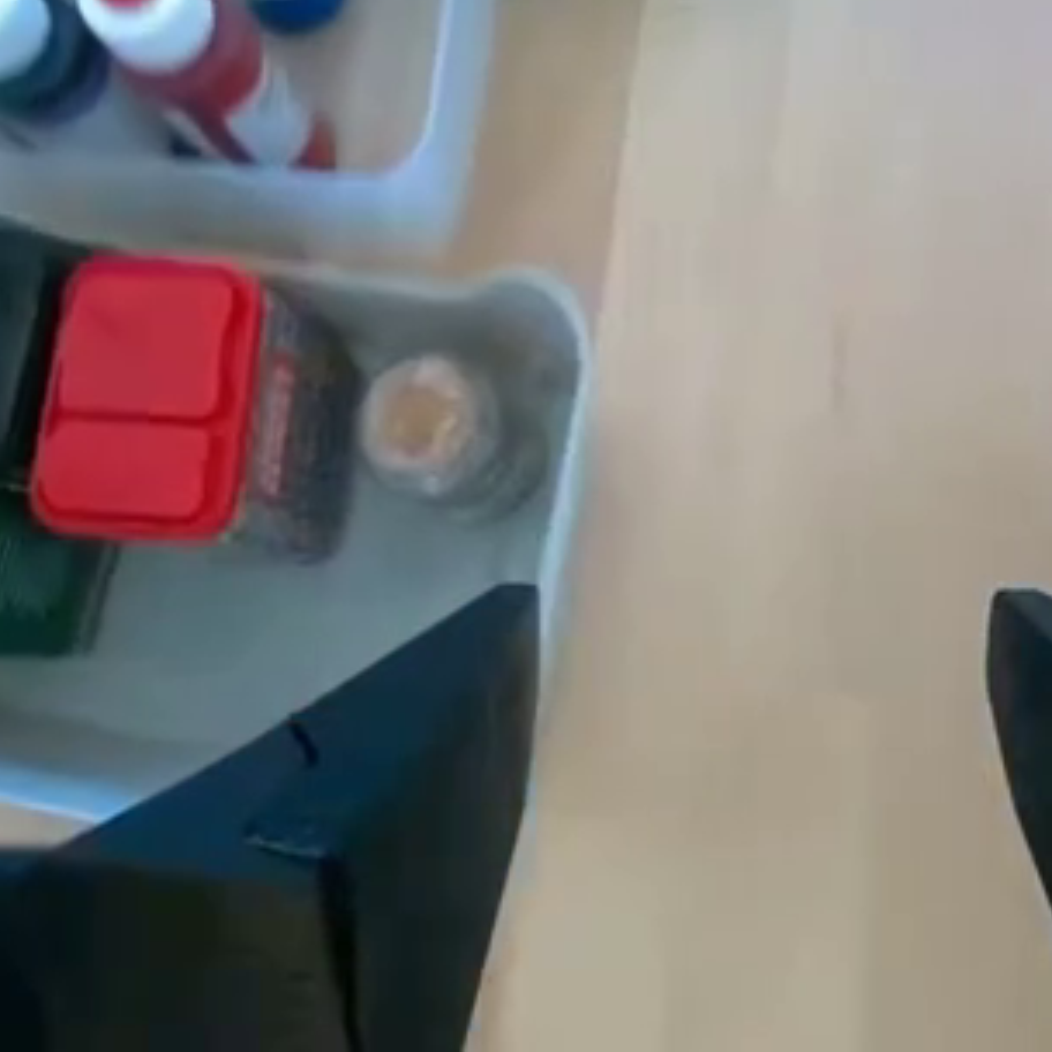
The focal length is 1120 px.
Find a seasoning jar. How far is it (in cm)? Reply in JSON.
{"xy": [451, 448], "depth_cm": 27.5}
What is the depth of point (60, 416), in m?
0.257
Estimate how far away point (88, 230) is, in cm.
30.9
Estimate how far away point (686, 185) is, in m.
0.351
